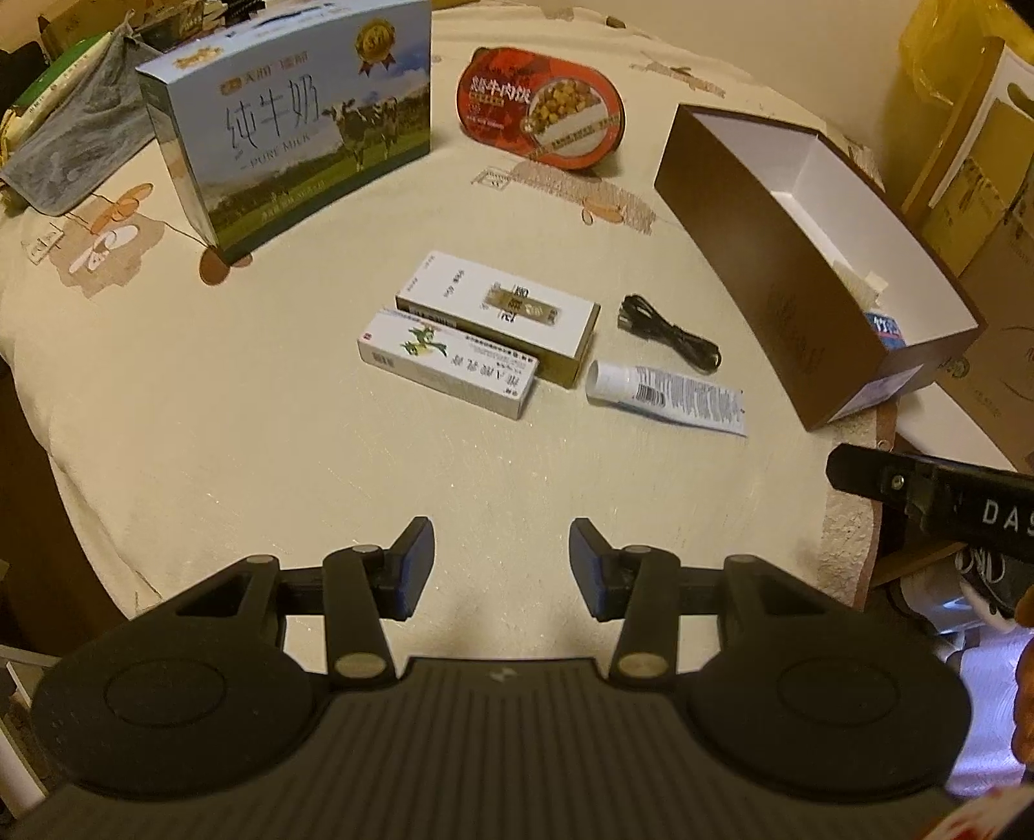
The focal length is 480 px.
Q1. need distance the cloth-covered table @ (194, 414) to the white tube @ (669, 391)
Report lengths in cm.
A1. 37.1

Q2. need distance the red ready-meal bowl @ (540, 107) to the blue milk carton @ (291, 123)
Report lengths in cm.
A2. 28.3

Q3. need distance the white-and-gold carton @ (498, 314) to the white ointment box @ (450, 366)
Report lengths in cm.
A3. 5.3

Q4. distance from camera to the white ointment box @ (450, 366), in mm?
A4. 333

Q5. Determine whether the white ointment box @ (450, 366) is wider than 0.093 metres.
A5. No.

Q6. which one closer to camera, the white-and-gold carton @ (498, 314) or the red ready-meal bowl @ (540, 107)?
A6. white-and-gold carton

